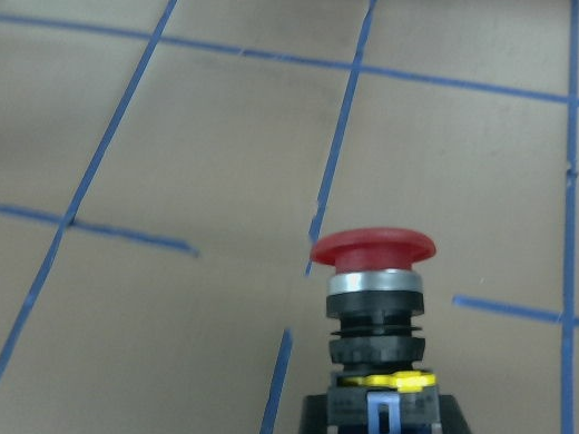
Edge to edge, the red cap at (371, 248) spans 1.1 cm.
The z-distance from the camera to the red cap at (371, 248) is 14.6 cm.
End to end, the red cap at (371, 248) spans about 3.6 cm.
